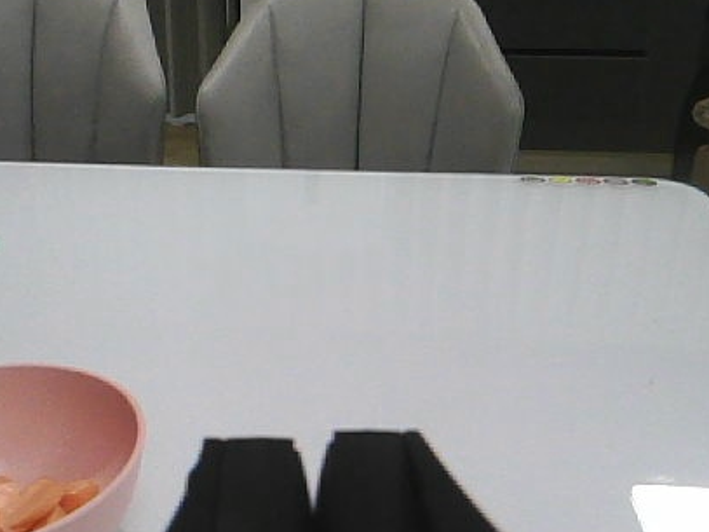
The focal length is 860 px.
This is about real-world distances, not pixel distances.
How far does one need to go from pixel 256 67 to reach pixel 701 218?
2.304ft

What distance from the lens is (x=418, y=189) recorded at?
0.87 metres

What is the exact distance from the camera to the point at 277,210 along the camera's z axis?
2.600 feet

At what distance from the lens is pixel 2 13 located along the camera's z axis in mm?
1345

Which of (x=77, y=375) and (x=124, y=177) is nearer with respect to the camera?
(x=77, y=375)

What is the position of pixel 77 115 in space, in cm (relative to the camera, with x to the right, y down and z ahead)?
(-44.5, -24.1, 135.2)

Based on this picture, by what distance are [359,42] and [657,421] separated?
3.133 feet

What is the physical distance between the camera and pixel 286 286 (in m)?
0.64

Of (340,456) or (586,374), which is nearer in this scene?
(340,456)

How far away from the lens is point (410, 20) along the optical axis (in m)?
1.30

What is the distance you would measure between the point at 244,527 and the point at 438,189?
30.61 inches

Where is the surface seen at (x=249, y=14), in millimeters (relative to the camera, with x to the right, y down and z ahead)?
(-160, -384, 1306)

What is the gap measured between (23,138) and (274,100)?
1.422 feet

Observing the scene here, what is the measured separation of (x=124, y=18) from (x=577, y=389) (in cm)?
103.8

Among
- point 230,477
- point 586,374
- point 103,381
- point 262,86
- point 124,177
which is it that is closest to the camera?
point 230,477

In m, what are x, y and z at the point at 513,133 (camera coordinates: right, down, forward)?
(0.220, -0.185, 1.217)

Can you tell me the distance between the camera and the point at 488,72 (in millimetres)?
1229

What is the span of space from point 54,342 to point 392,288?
0.804ft

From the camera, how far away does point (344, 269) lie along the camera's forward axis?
670mm

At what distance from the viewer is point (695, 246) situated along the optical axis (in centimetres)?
74.3

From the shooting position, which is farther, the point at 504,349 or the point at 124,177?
the point at 124,177

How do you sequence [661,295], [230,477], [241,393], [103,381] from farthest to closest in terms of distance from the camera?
[661,295]
[241,393]
[103,381]
[230,477]

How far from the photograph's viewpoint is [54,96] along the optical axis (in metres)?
1.36
